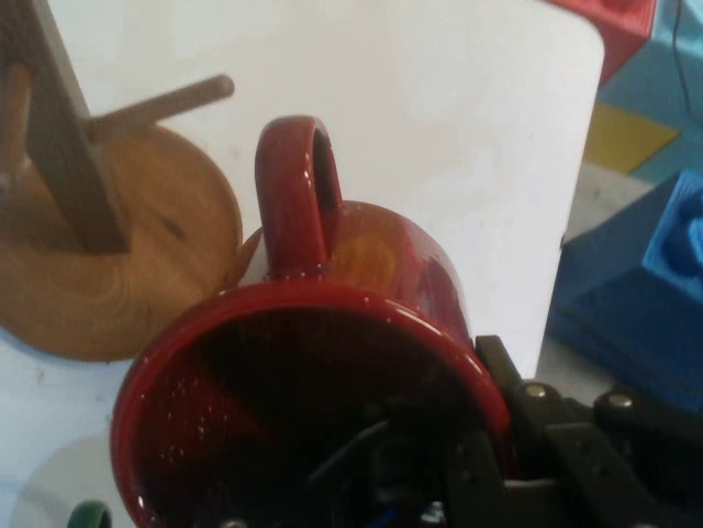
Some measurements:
farther object (the brown wooden mug tree near (111, 264) | the spot at pixel (642, 76)):
The spot at pixel (642, 76)
sensor-to-spot at pixel (231, 44) distance:
0.453 m
the spot at pixel (250, 191) depth:
0.422 m
the spot at pixel (387, 108) z-depth:
0.462 m
nearer the camera, the spot at pixel (569, 30) or the spot at pixel (67, 476):
The spot at pixel (67, 476)
